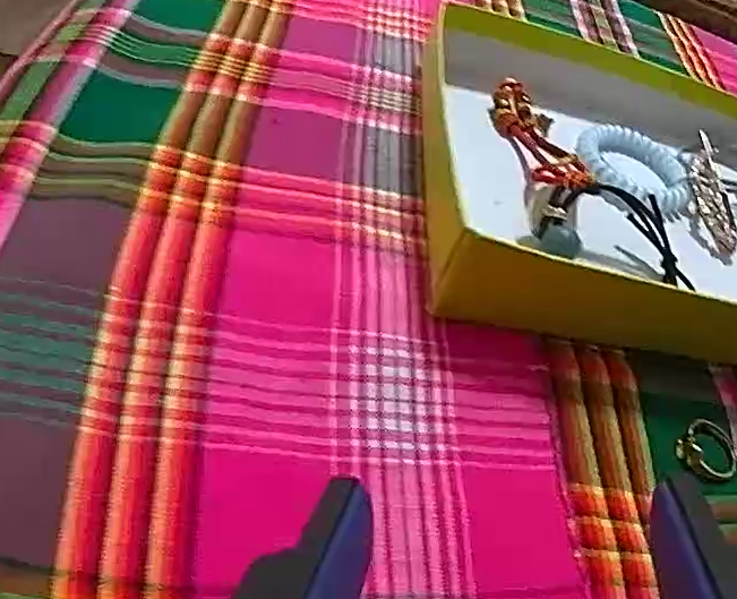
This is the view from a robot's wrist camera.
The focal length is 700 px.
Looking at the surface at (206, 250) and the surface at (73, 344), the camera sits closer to the surface at (73, 344).
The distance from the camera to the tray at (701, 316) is 19.8 centimetres.
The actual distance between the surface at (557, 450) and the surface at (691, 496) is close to 8.6 centimetres.
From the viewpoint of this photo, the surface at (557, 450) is 18.4 centimetres away.
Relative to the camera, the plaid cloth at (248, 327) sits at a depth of 18.5 centimetres.
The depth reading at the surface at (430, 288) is 21.2 centimetres.
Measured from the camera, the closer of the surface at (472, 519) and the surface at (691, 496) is the surface at (691, 496).
